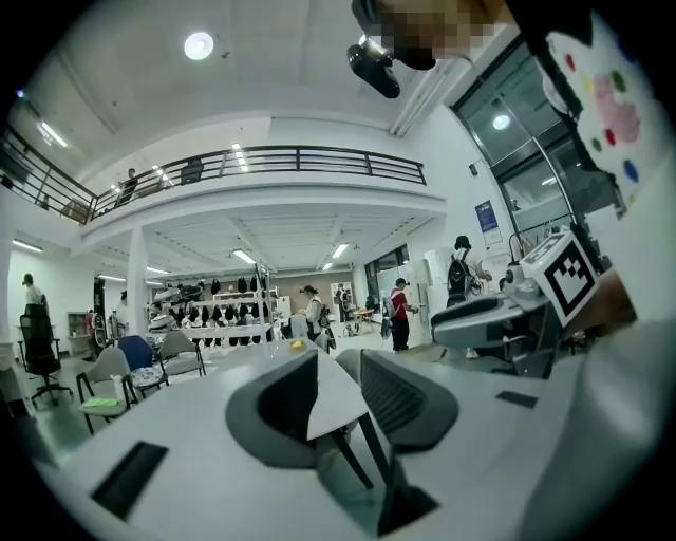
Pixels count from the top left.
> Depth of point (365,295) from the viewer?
That's 193.9 inches.
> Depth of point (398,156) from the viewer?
That's 115.4 inches.
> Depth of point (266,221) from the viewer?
That's 110.5 inches.
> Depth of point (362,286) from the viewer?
That's 195.8 inches.
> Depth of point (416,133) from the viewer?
That's 109.4 inches.
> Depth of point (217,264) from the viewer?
That's 176.8 inches.
